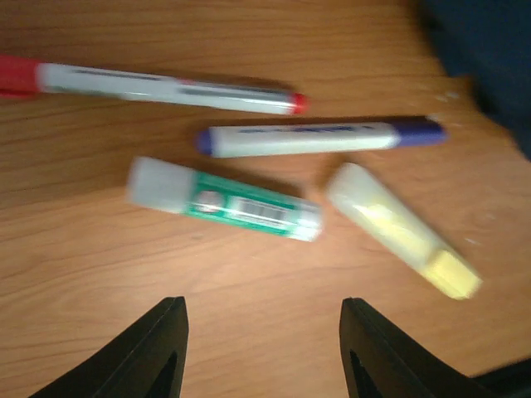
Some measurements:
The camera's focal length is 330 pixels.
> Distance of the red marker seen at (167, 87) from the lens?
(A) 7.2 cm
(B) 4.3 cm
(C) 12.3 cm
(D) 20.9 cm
(C)
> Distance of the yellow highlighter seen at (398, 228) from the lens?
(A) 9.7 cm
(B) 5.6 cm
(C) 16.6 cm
(C)
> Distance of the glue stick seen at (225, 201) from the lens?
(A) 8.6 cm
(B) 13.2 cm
(B)
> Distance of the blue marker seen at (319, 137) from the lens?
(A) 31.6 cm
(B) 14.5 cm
(B)
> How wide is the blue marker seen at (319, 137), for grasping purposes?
1.3 cm
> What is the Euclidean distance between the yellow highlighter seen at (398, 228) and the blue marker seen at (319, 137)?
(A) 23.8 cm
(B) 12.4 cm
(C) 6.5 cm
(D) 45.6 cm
(C)
